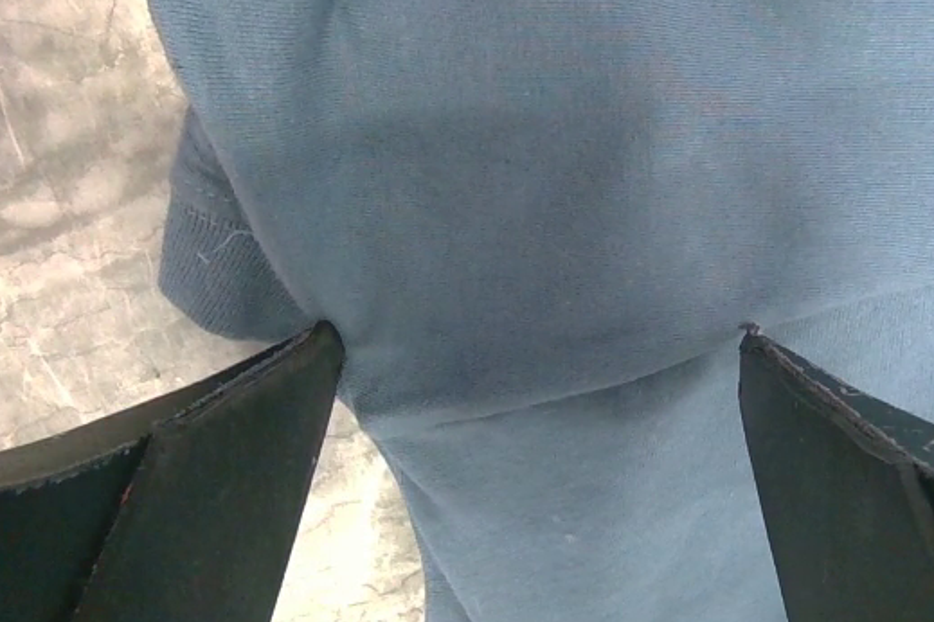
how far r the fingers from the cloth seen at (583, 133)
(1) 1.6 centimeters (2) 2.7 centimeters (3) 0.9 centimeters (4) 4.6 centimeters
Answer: 4
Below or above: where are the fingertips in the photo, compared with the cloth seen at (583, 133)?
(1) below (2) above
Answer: 1
